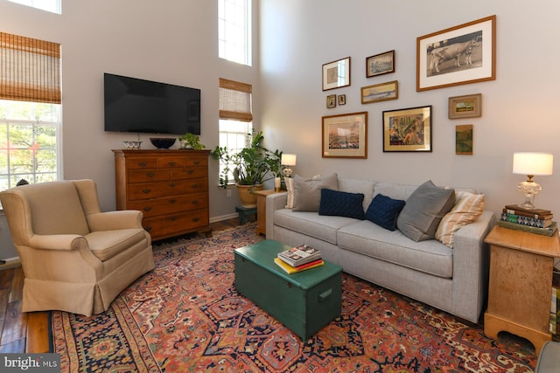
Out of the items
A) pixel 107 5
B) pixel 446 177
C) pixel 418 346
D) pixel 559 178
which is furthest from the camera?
pixel 107 5

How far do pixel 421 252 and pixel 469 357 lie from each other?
690 mm

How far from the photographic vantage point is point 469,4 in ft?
8.63

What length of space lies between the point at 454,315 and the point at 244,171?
3680 mm

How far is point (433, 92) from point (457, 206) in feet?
4.50

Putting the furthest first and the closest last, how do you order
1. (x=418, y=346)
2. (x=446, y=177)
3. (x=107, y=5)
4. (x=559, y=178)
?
(x=107, y=5) → (x=446, y=177) → (x=559, y=178) → (x=418, y=346)

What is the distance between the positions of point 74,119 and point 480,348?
14.5 ft

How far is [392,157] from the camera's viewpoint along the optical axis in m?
3.29

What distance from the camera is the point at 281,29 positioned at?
4559 millimetres

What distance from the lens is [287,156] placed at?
13.5ft

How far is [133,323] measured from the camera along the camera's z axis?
1.95 metres

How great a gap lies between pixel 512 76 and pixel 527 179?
3.07ft

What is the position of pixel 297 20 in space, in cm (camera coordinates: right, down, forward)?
(28, -260, 424)

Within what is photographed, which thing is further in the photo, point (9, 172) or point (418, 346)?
point (9, 172)

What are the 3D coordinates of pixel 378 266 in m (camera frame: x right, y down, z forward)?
(0.86, 0.70, 2.36)

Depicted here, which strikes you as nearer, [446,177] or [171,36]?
[446,177]

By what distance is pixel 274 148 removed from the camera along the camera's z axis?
4895 millimetres

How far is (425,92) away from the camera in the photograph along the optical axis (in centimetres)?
296

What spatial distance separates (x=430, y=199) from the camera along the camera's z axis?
228 cm

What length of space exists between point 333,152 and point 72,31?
11.6 feet

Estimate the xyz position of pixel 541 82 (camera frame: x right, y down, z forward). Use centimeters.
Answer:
(223, -89, 232)

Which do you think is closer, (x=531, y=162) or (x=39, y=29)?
(x=531, y=162)

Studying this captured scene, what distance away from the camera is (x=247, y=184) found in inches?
186
